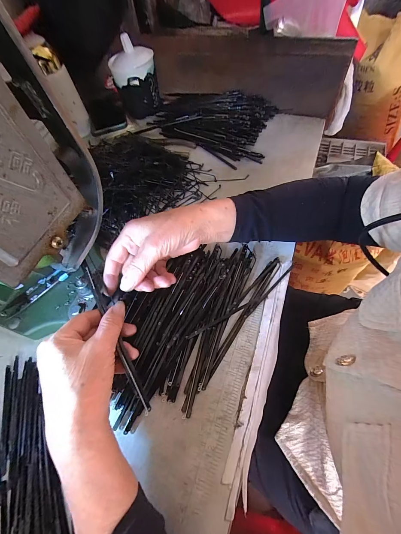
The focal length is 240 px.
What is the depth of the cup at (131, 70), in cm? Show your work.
Endpoints: (122, 32), (149, 116)
True size ≈ 18.0 cm
Size in the image = √((149 − 122)² + (116 − 32)²) = 88 px
Depth = focal length × true size / size in the image = 240 × 18.0 / 88 = 49.1 cm
